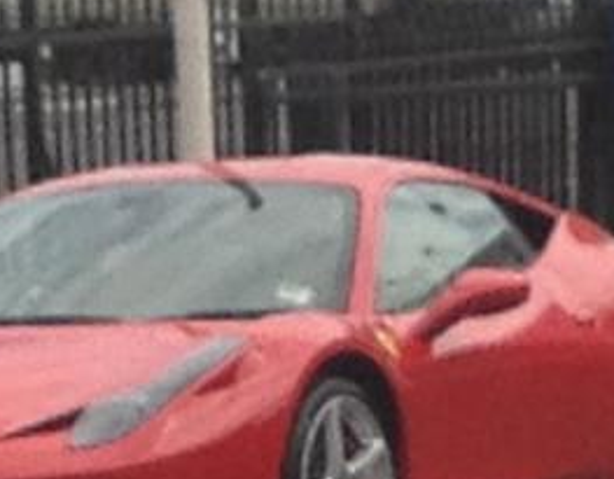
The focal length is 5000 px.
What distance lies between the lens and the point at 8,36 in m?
17.7

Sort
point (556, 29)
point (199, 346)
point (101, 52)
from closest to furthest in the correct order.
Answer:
point (199, 346) < point (101, 52) < point (556, 29)

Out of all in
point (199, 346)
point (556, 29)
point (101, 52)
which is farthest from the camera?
point (556, 29)

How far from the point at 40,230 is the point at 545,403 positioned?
1.53 meters

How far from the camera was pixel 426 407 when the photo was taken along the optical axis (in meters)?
13.7

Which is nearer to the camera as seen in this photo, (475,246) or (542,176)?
(475,246)

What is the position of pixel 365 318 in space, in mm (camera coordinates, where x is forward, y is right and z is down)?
(13662, 159, 217)

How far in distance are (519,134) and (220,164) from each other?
6.24 metres

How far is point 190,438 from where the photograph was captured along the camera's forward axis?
12853 mm

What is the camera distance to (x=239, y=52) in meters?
18.8

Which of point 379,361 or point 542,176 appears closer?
point 379,361

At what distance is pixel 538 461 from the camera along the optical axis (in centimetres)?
1433

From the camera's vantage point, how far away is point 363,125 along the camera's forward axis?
19278 millimetres

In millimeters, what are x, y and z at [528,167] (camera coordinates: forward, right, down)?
(21028, 932, -304)

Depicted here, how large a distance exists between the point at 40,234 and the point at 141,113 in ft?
14.7

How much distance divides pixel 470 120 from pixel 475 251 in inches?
235

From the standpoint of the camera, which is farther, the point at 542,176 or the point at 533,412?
the point at 542,176

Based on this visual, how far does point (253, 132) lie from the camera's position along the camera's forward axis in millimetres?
18581

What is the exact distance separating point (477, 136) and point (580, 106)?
3.84 ft

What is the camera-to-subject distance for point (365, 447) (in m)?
13.5

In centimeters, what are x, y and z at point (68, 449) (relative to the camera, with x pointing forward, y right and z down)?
(1278, -61, 54)

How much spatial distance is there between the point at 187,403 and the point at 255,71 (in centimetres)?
583

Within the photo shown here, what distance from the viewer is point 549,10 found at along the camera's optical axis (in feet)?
71.3
